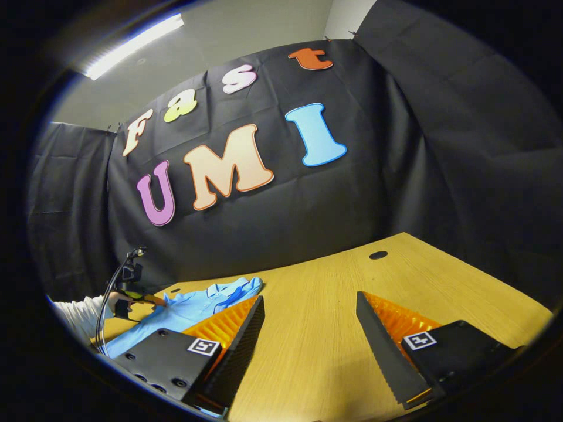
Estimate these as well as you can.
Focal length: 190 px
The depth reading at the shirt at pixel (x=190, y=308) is 46 cm.
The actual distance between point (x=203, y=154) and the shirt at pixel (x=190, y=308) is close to 69 cm.
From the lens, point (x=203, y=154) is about 76 cm away.
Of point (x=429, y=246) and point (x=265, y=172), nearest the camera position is point (x=429, y=246).
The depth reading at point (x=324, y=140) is 66 cm.
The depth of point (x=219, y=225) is 75 cm.
